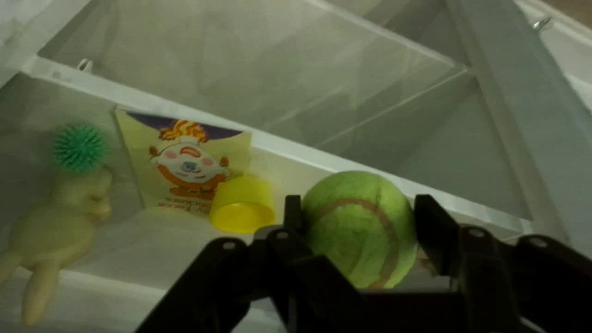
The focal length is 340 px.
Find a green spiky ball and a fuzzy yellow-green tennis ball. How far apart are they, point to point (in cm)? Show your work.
Green spiky ball: at (79, 148), depth ≈ 25.9 cm
Fuzzy yellow-green tennis ball: at (356, 208), depth ≈ 14.7 cm
Gap across the image ≈ 19.5 cm
Depth gap = 25.9 − 14.7 = 11.2 cm
Straight-line distance = √(gap across the image² + depth gap²) = √(19.5² + 11.2²) = 22.5 cm
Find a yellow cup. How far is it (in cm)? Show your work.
Location: (241, 212)
Opposite edges: (212, 204), (273, 204)
Span in the image = 273 − 212 = 61 px
True span ≈ 5.2 cm
Depth = focal length × true span / span in the image = 340 × 5.2 / 61 = 29.0 cm
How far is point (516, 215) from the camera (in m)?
0.39
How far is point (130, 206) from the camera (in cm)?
36.4
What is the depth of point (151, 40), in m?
0.53
